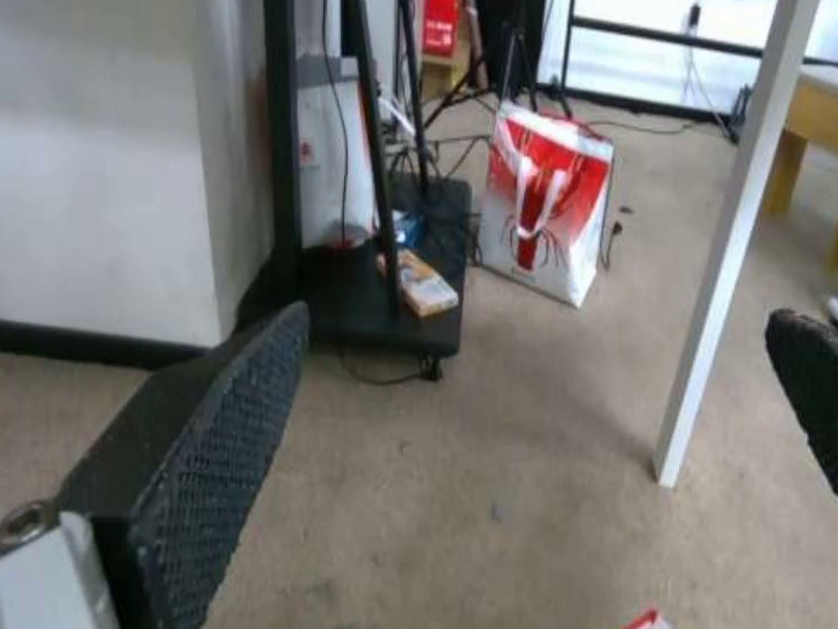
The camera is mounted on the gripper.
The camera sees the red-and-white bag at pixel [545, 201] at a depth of 4.2 feet.
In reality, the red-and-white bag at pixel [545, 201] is 0.9 feet wide.
